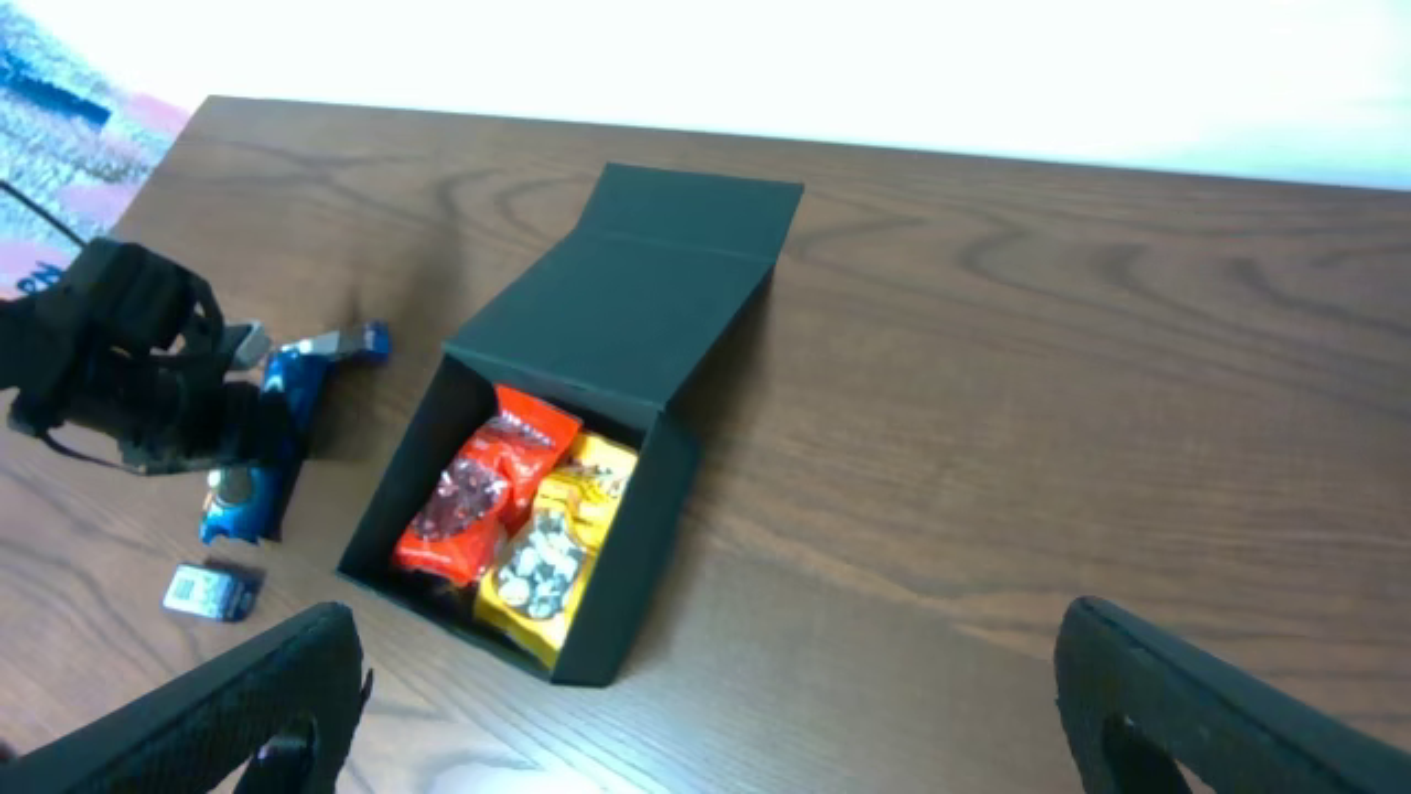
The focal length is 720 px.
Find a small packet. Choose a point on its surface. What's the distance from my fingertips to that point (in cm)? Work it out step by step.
Where the fingertips would meet: at (697, 656), depth: about 9.5 cm
Small packet: at (472, 514), depth: about 50.2 cm
Forward = object depth - fingertip depth = 50.2 - 9.5 = 40.7 cm
Right of the fingertips: about -15.8 cm
Down from the fingertips: about 5.1 cm
Straight-line distance = sqrt(forward^2 + right^2 + down^2) = sqrt(40.7^2 + (-15.8)^2 + 5.1^2) = 44.0 cm
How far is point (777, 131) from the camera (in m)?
0.643
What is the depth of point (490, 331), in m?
0.549
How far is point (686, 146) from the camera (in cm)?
66.6
